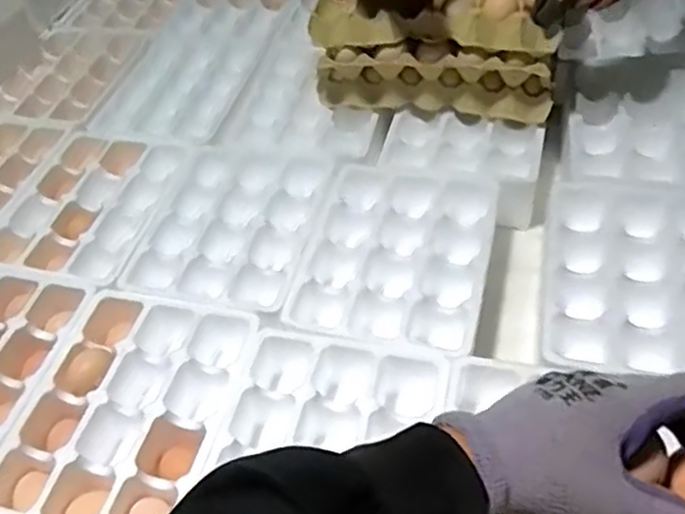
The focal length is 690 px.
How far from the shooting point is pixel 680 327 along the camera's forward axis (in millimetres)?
656

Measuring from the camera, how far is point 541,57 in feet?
2.635

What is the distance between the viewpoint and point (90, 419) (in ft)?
2.052

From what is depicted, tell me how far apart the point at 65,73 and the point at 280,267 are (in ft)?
1.867

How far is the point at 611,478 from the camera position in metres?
0.316

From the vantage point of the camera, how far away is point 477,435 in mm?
317

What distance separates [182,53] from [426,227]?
0.547 meters

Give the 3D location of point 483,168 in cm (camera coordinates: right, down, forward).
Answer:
(16.8, -10.6, 83.1)

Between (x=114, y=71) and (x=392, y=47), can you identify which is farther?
(x=114, y=71)

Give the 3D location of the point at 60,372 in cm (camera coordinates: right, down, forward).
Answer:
(-27.4, 11.2, 66.3)

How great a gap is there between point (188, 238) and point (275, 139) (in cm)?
20.3

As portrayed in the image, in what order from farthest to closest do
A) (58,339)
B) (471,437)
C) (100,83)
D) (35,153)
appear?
1. (100,83)
2. (35,153)
3. (58,339)
4. (471,437)

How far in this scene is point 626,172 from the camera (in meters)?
0.814

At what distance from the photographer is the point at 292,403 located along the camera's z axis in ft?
2.035

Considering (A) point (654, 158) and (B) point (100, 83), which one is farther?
(B) point (100, 83)

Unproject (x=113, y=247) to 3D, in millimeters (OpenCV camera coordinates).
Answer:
(-261, -11, 776)

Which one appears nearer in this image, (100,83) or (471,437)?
(471,437)

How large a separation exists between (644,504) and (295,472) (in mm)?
158

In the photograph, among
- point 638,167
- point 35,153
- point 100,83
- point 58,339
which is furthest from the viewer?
point 100,83

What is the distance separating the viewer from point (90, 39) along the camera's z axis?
1135 mm

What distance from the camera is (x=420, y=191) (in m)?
0.824

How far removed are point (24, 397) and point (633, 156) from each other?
2.354 ft
